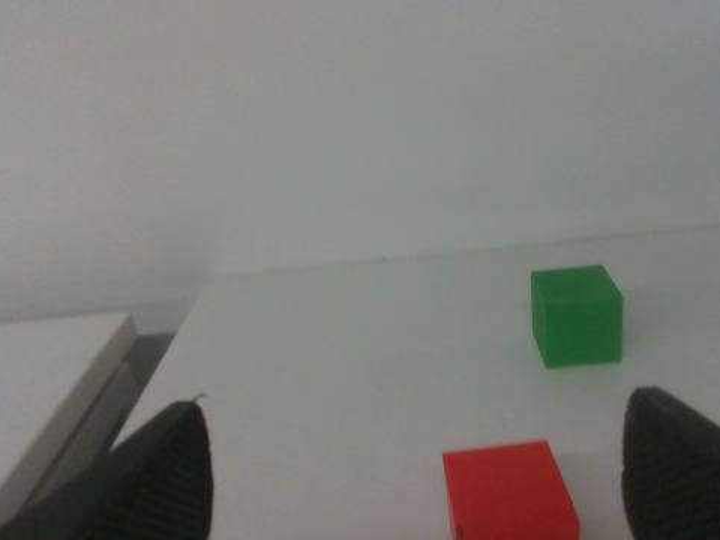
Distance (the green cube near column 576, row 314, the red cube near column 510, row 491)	18 cm
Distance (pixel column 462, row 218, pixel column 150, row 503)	56 cm
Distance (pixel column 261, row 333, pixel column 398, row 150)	20 cm
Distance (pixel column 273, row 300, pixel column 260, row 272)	6 cm
